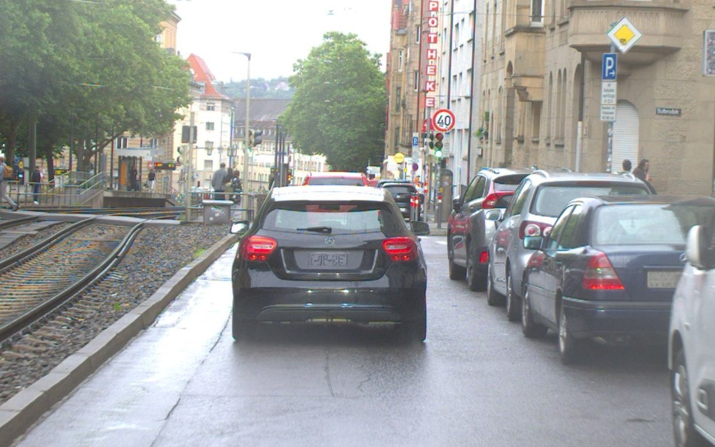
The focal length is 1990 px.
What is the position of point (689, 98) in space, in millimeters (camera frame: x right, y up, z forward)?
(7965, 2969, 47516)

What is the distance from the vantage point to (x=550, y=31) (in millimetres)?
59708

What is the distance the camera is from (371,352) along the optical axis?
673 inches

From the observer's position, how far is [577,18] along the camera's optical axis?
56.2 meters

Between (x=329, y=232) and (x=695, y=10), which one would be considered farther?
(x=695, y=10)

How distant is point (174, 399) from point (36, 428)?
2.06 metres

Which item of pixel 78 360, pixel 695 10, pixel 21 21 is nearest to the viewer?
pixel 78 360

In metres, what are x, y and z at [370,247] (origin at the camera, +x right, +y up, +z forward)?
(0.11, -0.21, 17.28)

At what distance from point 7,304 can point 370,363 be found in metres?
7.38

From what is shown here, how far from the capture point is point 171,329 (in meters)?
19.4

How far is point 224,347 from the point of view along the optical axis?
1741cm

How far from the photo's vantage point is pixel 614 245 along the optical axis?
608 inches

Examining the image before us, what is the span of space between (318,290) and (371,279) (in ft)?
1.53

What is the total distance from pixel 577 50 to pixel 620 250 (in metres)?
41.4

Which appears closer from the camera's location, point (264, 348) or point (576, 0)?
point (264, 348)

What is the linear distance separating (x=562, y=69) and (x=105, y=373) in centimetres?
4606

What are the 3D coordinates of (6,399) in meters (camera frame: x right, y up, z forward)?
(-2.23, -1.11, 12.66)

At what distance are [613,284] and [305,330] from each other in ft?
10.8

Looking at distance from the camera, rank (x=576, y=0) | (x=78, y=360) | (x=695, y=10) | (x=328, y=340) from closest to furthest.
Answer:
(x=78, y=360) → (x=328, y=340) → (x=695, y=10) → (x=576, y=0)

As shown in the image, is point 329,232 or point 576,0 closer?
point 329,232

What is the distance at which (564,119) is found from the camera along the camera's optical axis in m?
58.6

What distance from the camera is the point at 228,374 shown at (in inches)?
597

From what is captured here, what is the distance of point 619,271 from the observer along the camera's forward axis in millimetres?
15331
